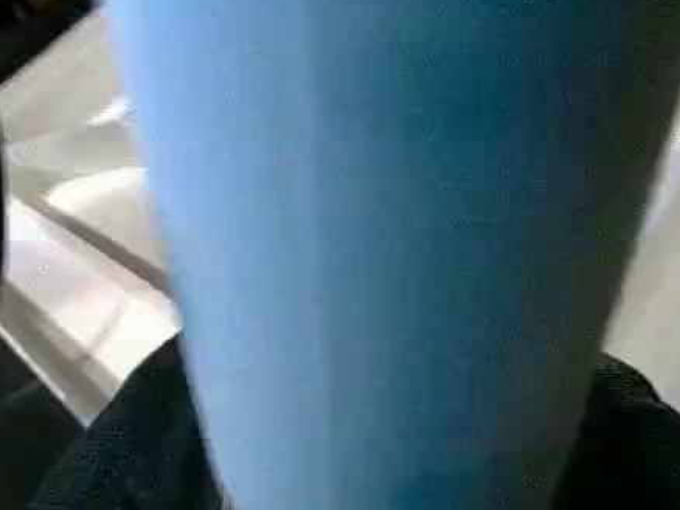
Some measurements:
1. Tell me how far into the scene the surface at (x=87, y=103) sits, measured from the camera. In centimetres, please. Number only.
47.3
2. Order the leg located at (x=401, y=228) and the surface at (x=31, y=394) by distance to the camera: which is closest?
leg located at (x=401, y=228)
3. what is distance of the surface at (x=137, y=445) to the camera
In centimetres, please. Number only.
7.0
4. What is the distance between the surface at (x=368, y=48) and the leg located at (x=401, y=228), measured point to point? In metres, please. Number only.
0.013
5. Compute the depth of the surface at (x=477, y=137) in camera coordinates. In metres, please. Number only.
0.041
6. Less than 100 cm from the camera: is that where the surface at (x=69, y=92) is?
yes
